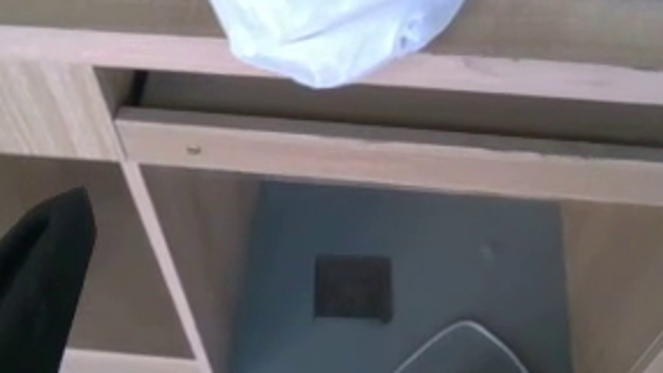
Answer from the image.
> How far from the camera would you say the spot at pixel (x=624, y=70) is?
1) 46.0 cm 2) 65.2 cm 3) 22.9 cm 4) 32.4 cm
1) 46.0 cm
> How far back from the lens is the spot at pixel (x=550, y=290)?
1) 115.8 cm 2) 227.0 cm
1) 115.8 cm
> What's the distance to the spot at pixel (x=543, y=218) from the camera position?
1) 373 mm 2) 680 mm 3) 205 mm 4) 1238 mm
4) 1238 mm
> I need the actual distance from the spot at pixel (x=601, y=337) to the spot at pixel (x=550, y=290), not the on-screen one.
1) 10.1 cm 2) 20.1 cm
2) 20.1 cm
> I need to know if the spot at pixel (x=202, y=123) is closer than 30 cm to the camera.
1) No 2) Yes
1) No
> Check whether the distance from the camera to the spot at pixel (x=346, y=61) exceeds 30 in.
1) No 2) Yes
1) No
